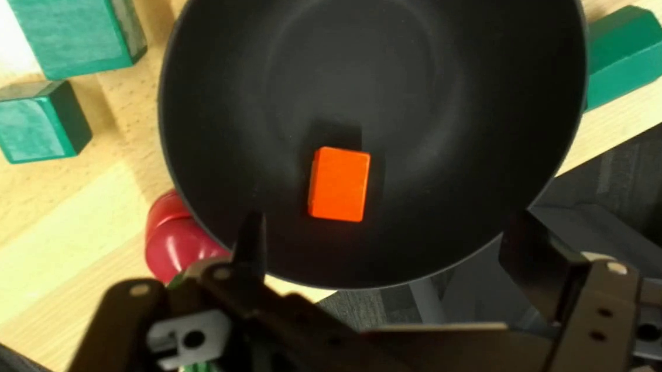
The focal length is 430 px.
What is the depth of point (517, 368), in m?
0.082
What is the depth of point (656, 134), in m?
1.309
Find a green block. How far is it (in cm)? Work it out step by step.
Position in the image: (30, 112)
Edges: (18, 84), (52, 158)
Size in pixels = sqrt((52 - 18)**2 + (158 - 84)**2) = 81 px
Real size ~ 3.9 cm
Distance from the camera = focal length * real size / size in pixels = 430 * 3.9 / 81 = 20.7 cm
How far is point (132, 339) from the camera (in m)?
0.087
